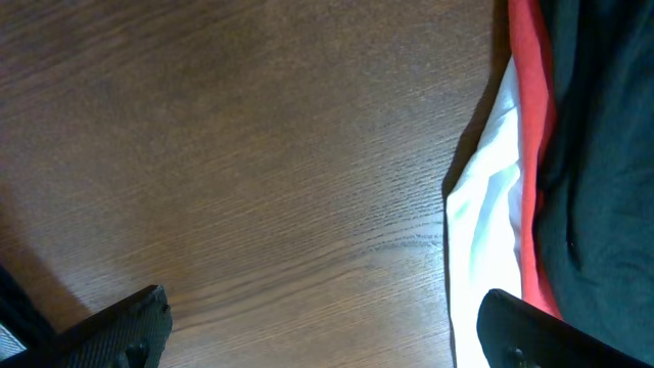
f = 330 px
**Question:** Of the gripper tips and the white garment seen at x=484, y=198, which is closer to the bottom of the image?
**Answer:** the gripper tips

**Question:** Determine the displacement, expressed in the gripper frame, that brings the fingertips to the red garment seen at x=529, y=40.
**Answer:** right 10.8 cm, up 6.8 cm, forward 11.8 cm

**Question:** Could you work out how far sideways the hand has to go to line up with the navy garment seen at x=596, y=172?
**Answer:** right 14.8 cm

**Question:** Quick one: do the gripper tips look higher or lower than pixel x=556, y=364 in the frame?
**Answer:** higher

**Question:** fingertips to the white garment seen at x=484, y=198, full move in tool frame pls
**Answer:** right 10.3 cm, down 2.7 cm, forward 11.8 cm

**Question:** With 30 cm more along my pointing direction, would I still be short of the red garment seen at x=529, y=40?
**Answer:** no

